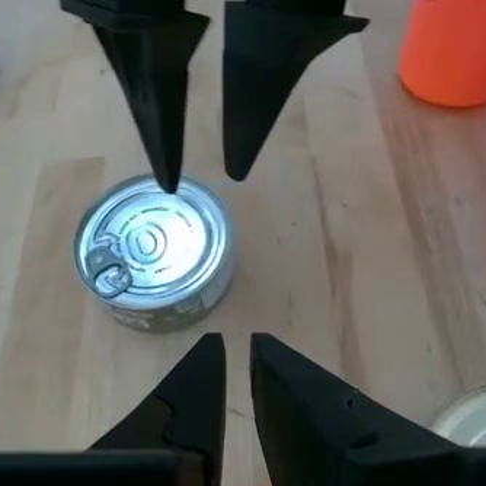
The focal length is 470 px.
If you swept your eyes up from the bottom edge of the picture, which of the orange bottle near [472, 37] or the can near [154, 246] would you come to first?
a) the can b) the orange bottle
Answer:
a
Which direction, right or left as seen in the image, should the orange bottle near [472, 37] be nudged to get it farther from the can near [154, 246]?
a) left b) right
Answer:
b
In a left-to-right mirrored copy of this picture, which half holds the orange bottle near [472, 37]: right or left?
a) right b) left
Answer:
b
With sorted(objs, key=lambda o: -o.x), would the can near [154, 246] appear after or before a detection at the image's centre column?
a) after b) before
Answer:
a
